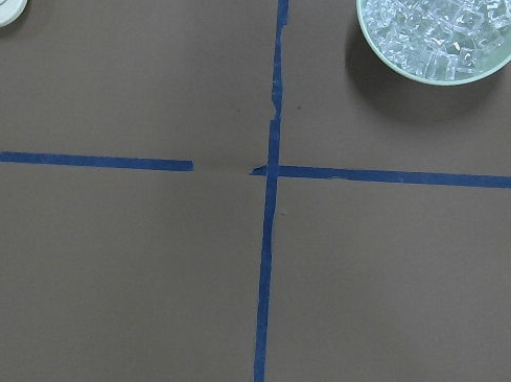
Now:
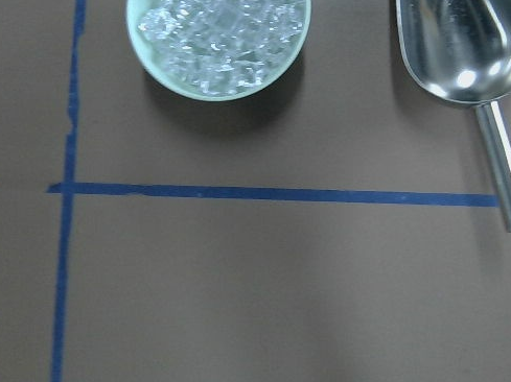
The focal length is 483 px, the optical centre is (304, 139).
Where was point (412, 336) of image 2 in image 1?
out of view
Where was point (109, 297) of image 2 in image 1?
[311, 279]
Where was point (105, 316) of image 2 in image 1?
[306, 297]
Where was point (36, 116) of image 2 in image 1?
[241, 102]
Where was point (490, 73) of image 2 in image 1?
out of view
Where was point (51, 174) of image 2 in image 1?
[256, 157]
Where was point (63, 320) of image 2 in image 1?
[265, 300]
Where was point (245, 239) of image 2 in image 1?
[446, 225]
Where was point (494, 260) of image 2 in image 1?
out of view
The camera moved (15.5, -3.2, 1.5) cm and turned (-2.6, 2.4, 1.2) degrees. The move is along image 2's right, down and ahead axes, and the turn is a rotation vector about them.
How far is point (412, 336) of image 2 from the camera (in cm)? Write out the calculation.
In image 1: out of view, so can't triangulate
Estimated depth ≈ 39.5 cm
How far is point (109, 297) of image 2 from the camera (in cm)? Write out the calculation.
In image 1: (311, 279)
Lens distortion: small
Corrected for the turn = (311, 279) rotated by (2.6, -2.4, -1.2) degrees = (293, 256)
Disparity in x = 293 - 109 = 184 px
Pixels from centre = 293 - 304 = -11 px
Depth = (focal length × move right - pixels from centre × move ahead) / disparity = (483 × 15.5 - (-11) × 1.5) / 184 = (7486.5 - (-16.5)) / 184 = 7503 / 184 = 40.8 cm
